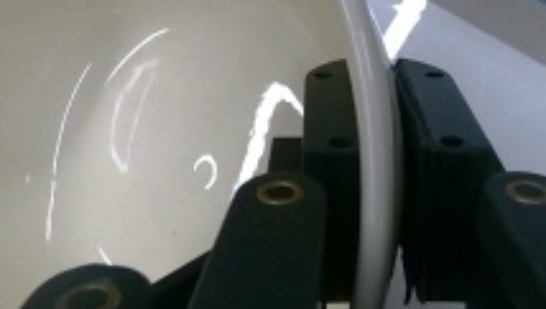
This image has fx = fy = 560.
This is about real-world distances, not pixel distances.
| the spot at pixel column 131, row 3–the spot at pixel column 36, row 169 distance | 60 mm |
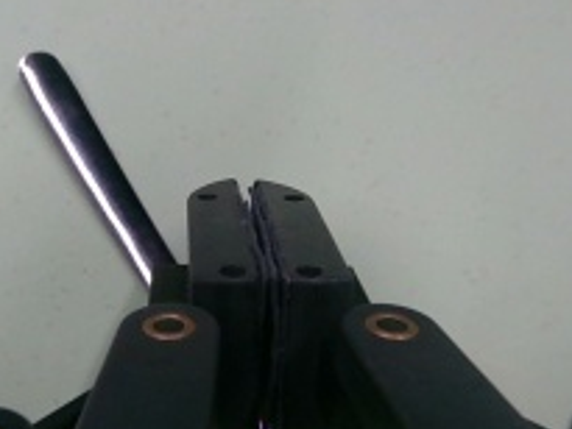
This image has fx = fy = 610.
| the spot at pixel column 344, row 413–the spot at pixel column 520, row 318 distance | 56 mm |
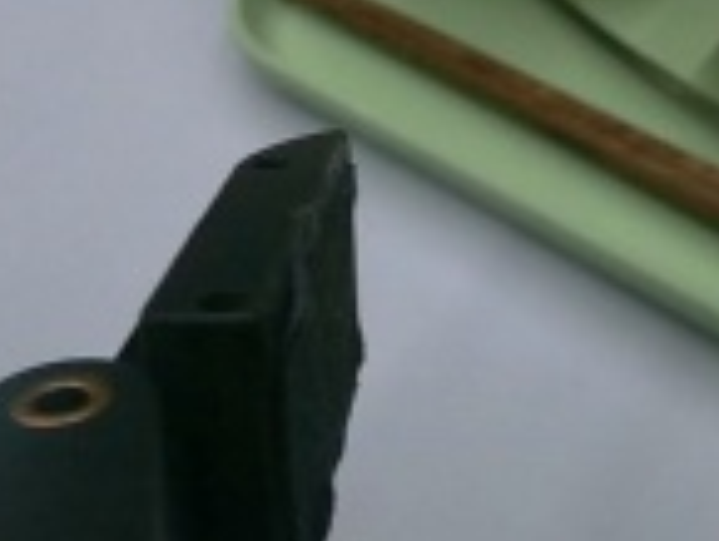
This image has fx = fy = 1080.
| the spot at pixel column 280, row 429–the spot at pixel column 141, row 434 distance | 11 mm |
